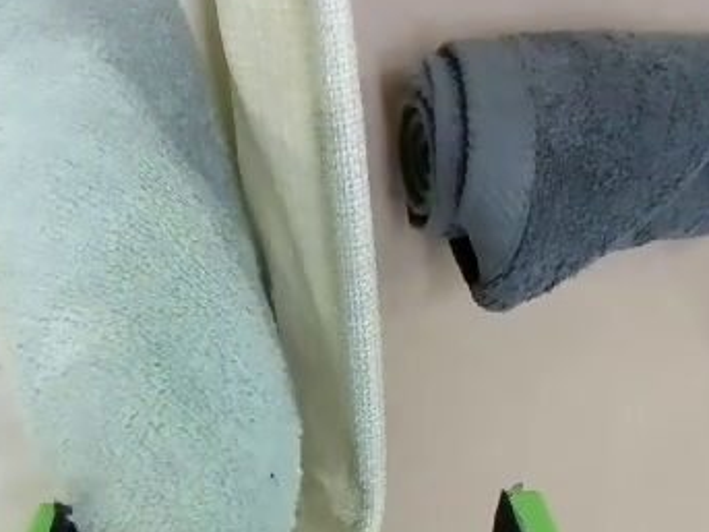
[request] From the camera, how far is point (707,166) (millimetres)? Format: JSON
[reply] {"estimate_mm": 242}
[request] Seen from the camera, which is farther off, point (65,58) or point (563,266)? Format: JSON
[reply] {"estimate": "point (563,266)"}
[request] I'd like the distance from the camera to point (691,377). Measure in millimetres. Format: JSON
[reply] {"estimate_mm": 374}
